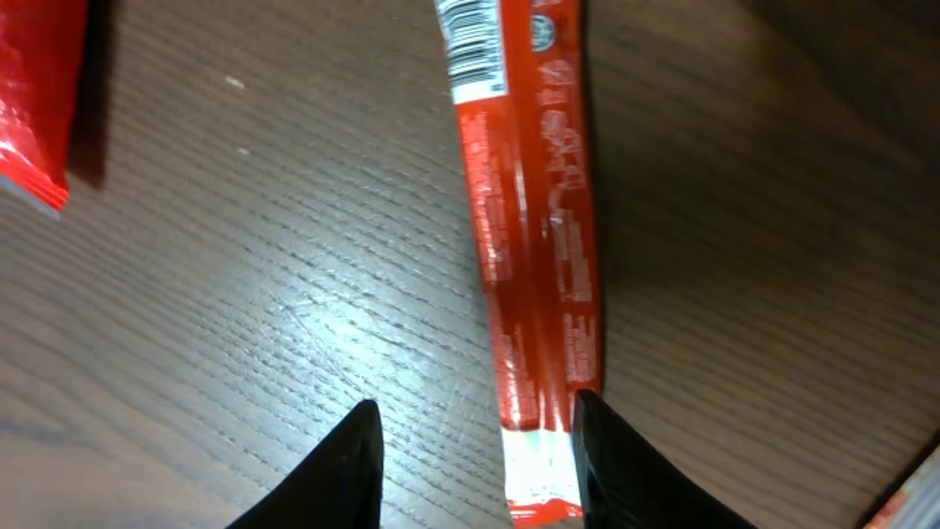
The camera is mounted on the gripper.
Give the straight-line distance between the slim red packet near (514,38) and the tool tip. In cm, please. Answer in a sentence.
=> The distance separating the slim red packet near (514,38) from the fingertips is 8.5 centimetres.
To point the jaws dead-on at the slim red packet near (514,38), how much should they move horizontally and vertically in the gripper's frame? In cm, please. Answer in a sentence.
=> The in-plane displacement from the gripper axis to the slim red packet near (514,38) amounts to 1.1 centimetres right and 7.2 centimetres up.
